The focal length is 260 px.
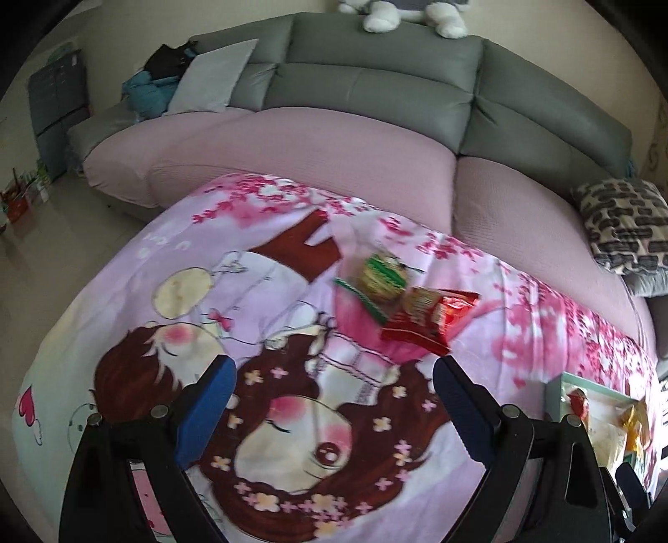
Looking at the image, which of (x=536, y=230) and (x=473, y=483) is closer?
(x=473, y=483)

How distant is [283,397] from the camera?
0.184m

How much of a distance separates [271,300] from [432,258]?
0.636 ft

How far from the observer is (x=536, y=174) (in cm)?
58.7

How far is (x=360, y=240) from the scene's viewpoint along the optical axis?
0.958 feet

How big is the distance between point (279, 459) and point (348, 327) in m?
0.127

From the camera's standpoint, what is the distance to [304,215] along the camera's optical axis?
313mm

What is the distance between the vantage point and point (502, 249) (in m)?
0.350

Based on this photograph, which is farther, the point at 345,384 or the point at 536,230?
the point at 536,230

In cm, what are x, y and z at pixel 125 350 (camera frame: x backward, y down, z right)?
(-17.6, 5.9, -19.5)

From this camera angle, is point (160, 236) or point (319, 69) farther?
point (319, 69)

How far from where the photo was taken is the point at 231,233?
0.281 m

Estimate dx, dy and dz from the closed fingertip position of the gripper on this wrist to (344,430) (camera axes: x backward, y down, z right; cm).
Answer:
(-4.1, 7.3, 0.9)

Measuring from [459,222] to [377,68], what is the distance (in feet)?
2.337

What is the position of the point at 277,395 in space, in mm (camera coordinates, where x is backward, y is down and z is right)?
(-184, 85, -43)

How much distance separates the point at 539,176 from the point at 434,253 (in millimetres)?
708

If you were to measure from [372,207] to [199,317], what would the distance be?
0.875 ft

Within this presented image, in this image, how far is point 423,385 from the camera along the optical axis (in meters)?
0.197

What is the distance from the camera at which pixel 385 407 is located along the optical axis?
18.4cm

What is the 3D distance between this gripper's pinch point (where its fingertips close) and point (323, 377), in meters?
0.077

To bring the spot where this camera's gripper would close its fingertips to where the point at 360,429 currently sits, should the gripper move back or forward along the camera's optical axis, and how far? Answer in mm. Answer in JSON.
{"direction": "forward", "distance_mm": 42}

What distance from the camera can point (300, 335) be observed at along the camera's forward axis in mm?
214

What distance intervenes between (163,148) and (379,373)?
2.686ft

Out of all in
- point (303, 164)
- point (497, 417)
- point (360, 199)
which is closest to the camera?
point (497, 417)

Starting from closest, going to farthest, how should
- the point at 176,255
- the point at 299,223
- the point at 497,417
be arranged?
the point at 497,417, the point at 176,255, the point at 299,223

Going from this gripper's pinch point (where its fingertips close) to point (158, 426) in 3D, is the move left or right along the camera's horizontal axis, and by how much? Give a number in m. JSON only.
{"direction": "left", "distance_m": 0.055}

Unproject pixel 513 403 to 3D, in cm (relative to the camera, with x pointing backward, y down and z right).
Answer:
(-18.3, 11.2, 17.4)
